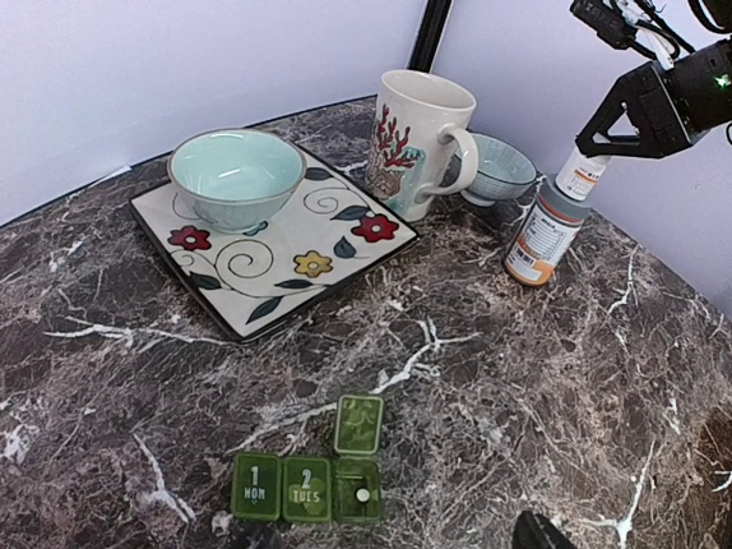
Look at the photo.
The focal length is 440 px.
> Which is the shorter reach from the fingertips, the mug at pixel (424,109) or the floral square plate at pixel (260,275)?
The floral square plate.
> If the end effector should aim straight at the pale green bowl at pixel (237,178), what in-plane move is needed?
Left 145mm / up 44mm.
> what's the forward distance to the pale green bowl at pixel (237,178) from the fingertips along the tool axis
329mm.
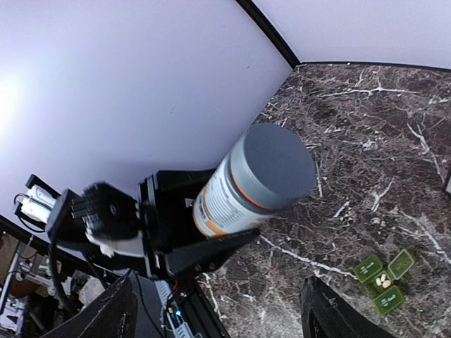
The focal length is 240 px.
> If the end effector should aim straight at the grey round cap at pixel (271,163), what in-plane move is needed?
Right 29mm / up 33mm.
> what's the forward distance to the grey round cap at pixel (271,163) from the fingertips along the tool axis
58mm.
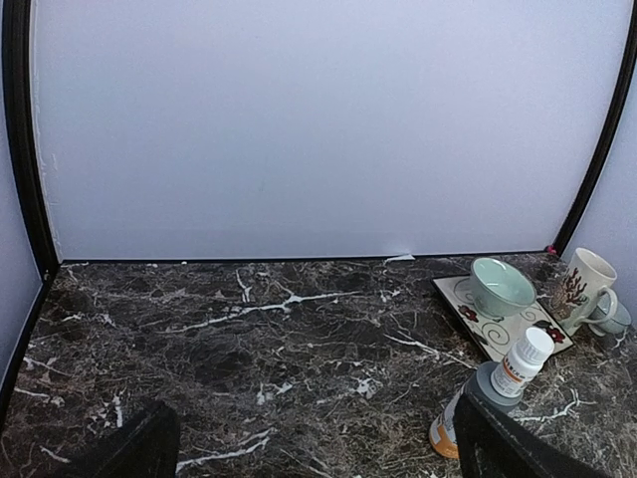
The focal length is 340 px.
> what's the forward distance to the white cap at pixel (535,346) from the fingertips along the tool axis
101mm.
